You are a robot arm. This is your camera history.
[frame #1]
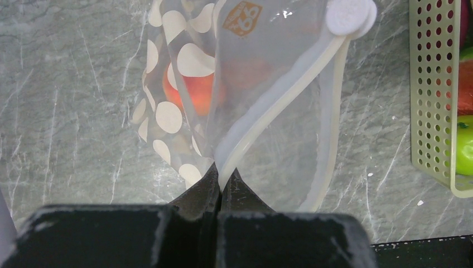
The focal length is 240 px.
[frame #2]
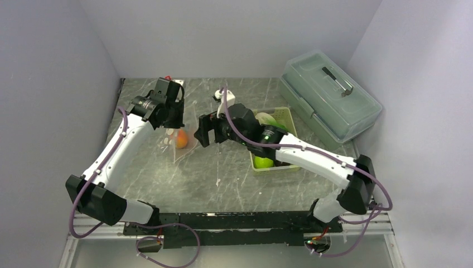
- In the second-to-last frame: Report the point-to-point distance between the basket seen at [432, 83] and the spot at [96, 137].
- 18.5 inches.
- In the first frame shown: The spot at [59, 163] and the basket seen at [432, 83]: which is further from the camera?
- The spot at [59, 163].
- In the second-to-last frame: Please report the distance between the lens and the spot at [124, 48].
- 12.9 inches.
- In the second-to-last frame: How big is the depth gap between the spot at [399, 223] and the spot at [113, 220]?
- 14.8 inches.
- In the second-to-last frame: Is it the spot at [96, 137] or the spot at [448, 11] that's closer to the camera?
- The spot at [448, 11].
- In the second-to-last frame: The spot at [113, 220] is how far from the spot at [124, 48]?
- 13.8 inches.
